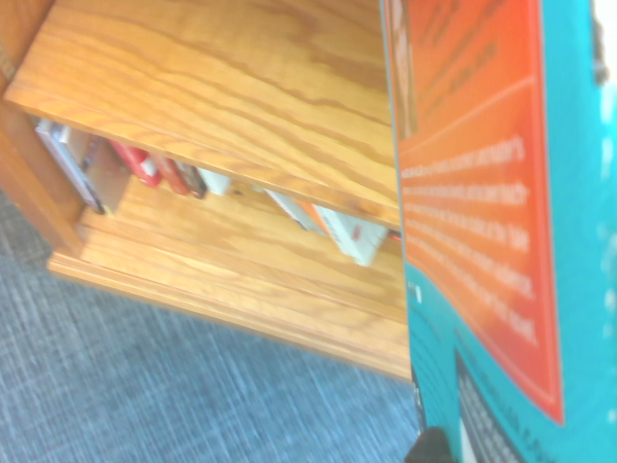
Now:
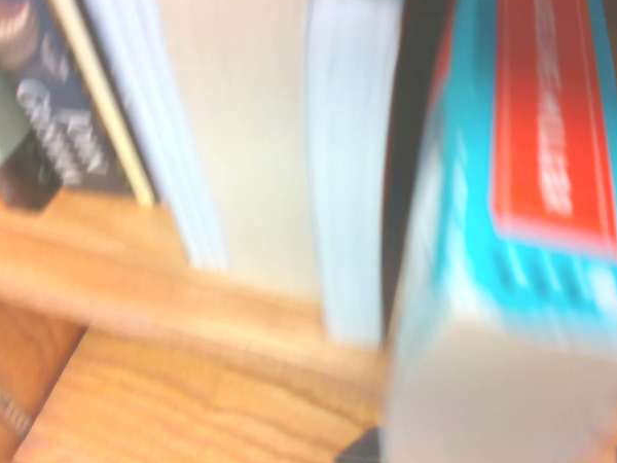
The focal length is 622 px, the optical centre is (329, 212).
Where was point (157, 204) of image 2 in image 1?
out of view
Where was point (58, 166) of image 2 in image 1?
out of view
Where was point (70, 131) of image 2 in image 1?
out of view
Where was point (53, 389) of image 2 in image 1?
[34, 44]
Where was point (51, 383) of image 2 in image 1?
[32, 40]
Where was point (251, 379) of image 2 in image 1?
[198, 49]
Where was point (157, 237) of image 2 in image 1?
out of view
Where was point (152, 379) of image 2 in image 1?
[116, 42]
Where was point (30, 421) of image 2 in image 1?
[14, 69]
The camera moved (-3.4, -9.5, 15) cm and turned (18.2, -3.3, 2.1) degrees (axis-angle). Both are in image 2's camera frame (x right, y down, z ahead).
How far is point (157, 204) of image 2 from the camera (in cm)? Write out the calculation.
Match in image 1: out of view, so can't triangulate
Estimated depth ≈ 22.6 cm
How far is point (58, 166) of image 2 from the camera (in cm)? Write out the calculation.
Match in image 1: out of view, so can't triangulate
Estimated depth ≈ 21.7 cm
